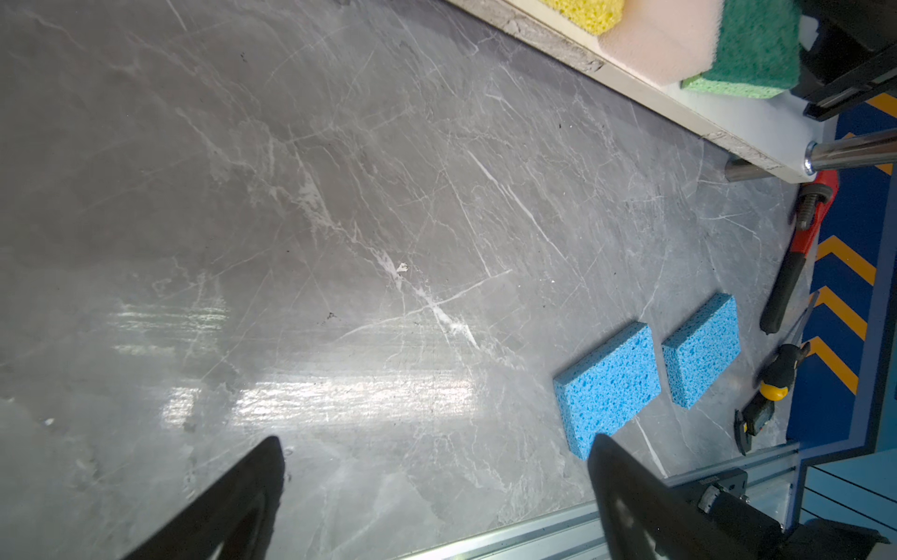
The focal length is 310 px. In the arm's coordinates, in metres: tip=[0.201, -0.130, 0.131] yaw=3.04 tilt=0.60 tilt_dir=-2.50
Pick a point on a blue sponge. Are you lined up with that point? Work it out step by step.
Blue sponge: at (602, 391)
Spot straight below the gripper: (356, 347)
Gap right in the image ~ 0.217 m
Gap up in the image ~ -0.063 m
Image right, in the arm's axes = (cos(yaw), sin(yaw)) = (cos(3.04), sin(3.04)) = (-0.995, 0.101)
Image up, in the arm's axes = (-sin(yaw), cos(yaw)) = (-0.101, -0.995)
Move = gap right * image right + gap up * image up = 0.217 * (-0.995, 0.101) + (-0.063) * (-0.101, -0.995) = (-0.210, 0.085) m
Target = tip + move = (0.201, -0.130) + (-0.210, 0.085) = (-0.009, -0.045) m
Distance to move = sqrt((-0.210)**2 + 0.085**2) = 0.227 m
Lined up (within 0.02 m)? 0.227 >= 0.02, so no
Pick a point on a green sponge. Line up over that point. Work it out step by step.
Green sponge: at (755, 68)
Spot straight below the gripper: (356, 347)
Gap right in the image ~ 0.245 m
Gap up in the image ~ 0.170 m
Image right, in the arm's axes = (cos(yaw), sin(yaw)) = (cos(3.04), sin(3.04)) = (-0.995, 0.101)
Image up, in the arm's axes = (-sin(yaw), cos(yaw)) = (-0.101, -0.995)
Move = gap right * image right + gap up * image up = 0.245 * (-0.995, 0.101) + 0.170 * (-0.101, -0.995) = (-0.261, -0.144) m
Target = tip + move = (0.201, -0.130) + (-0.261, -0.144) = (-0.060, -0.274) m
Distance to move = sqrt((-0.261)**2 + (-0.144)**2) = 0.298 m
Lined up before moving (within 0.02 m)? 0.298 >= 0.02, so no
